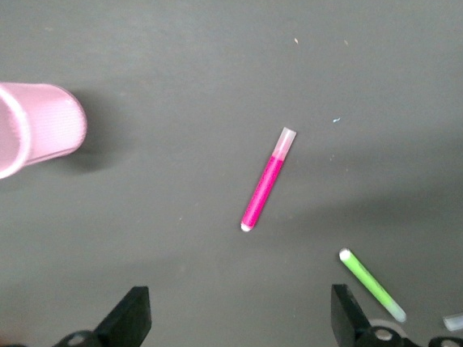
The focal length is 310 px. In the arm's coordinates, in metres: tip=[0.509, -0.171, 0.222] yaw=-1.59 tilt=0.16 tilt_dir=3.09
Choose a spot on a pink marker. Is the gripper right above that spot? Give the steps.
Pink marker: at (267, 189)
Spot straight below the gripper: (253, 194)
Offset right in the image ≈ 0.016 m
Offset up in the image ≈ 0.007 m
Image right, in the arm's axes = (cos(yaw), sin(yaw)) = (cos(-1.59), sin(-1.59)) = (-0.019, -1.000)
Image up, in the arm's axes = (-sin(yaw), cos(yaw)) = (1.000, -0.019)
Move = offset right * image right + offset up * image up = 0.016 * (-0.019, -1.000) + 0.007 * (1.000, -0.019) = (0.007, -0.016) m
New position = tip + move = (0.509, -0.171) + (0.007, -0.016) = (0.516, -0.187) m
Length of the move = sqrt(0.007^2 + (-0.016)^2) = 0.017 m
Lined up (within 0.02 m)? 0.017 < 0.02, so yes
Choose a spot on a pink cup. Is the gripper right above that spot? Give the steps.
Pink cup: at (36, 128)
Spot straight below the gripper: (253, 194)
Offset right in the image ≈ -0.190 m
Offset up in the image ≈ 0.087 m
Image right, in the arm's axes = (cos(yaw), sin(yaw)) = (cos(-1.59), sin(-1.59)) = (-0.019, -1.000)
Image up, in the arm's axes = (-sin(yaw), cos(yaw)) = (1.000, -0.019)
Move = offset right * image right + offset up * image up = -0.190 * (-0.019, -1.000) + 0.087 * (1.000, -0.019) = (0.091, 0.188) m
New position = tip + move = (0.509, -0.171) + (0.091, 0.188) = (0.600, 0.017) m
Length of the move = sqrt(0.091^2 + 0.188^2) = 0.209 m
Lined up (within 0.02 m)? 0.209 >= 0.02, so no
